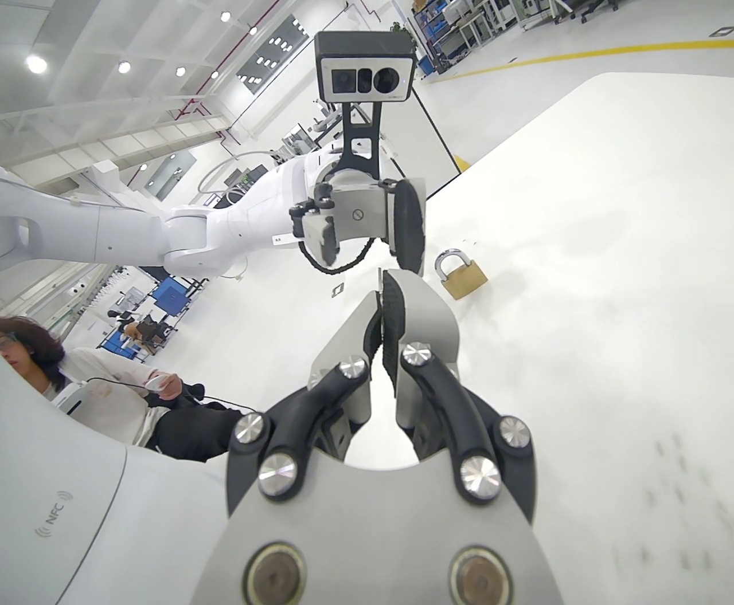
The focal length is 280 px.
[INFO] distance from the counter @ x=601, y=228 to the lock @ x=462, y=277: 0.14 m
[INFO] the counter @ x=601, y=228 camera depth: 0.26 m
[INFO] deeper object, the spot at pixel x=266, y=373 vs the lock @ x=462, y=277: the spot at pixel x=266, y=373
[INFO] the spot at pixel x=199, y=25 vs the spot at pixel x=257, y=376 depth delta: 1.54 m
[INFO] distant one of the spot at pixel x=231, y=24, the spot at pixel x=543, y=379: the spot at pixel x=231, y=24
[INFO] more distant: the spot at pixel x=352, y=192 or the spot at pixel x=598, y=39: the spot at pixel x=598, y=39
